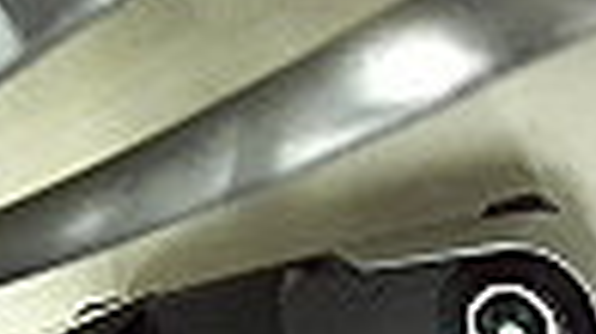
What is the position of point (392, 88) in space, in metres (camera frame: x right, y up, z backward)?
(0.034, 0.029, -0.201)

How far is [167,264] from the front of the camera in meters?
0.831

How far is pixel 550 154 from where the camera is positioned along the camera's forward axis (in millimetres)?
637

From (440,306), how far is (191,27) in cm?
59.6

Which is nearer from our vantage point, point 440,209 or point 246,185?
point 246,185

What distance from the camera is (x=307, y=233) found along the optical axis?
2.440 ft

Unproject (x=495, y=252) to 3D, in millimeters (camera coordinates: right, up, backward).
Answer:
(137, -59, -395)

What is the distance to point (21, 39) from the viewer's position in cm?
16.1

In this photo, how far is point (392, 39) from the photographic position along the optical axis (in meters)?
0.200

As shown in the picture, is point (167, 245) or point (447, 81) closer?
point (447, 81)

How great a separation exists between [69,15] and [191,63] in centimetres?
69.0

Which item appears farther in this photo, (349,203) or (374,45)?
(349,203)

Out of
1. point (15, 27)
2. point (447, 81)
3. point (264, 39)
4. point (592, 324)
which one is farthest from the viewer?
point (264, 39)

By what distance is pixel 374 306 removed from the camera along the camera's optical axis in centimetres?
42.6

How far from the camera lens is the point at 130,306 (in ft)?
1.971

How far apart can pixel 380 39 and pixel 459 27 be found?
0.090 ft

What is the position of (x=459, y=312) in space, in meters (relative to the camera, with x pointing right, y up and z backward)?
(0.112, -0.103, -0.397)

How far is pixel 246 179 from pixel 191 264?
0.621 metres

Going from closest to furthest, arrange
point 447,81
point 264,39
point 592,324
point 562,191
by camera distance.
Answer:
1. point 447,81
2. point 592,324
3. point 562,191
4. point 264,39

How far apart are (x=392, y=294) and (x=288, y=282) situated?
94 mm

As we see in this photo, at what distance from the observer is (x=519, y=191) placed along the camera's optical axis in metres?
0.647

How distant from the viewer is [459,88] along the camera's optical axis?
0.199 m

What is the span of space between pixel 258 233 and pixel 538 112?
1.265ft
